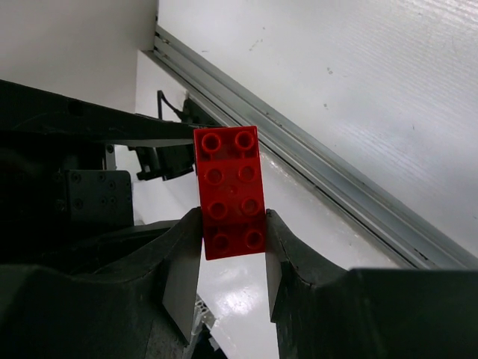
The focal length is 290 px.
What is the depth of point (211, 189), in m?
0.14
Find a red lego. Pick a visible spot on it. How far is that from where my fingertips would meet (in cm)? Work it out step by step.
Where the fingertips would meet: pixel (234, 215), depth ≈ 14.9 cm
Red lego: pixel (228, 160), depth ≈ 14.2 cm
Ahead = object depth - fingertip depth = 14.2 - 14.9 = -0.7 cm
Right of the fingertips ≈ -0.3 cm
Down from the fingertips ≈ -2.7 cm
Straight-line distance = √(ahead² + right² + down²) = √((-0.7)² + (-0.3)² + (-2.7)²) = 2.8 cm
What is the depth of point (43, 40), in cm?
51.8
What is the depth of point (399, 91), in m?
0.30
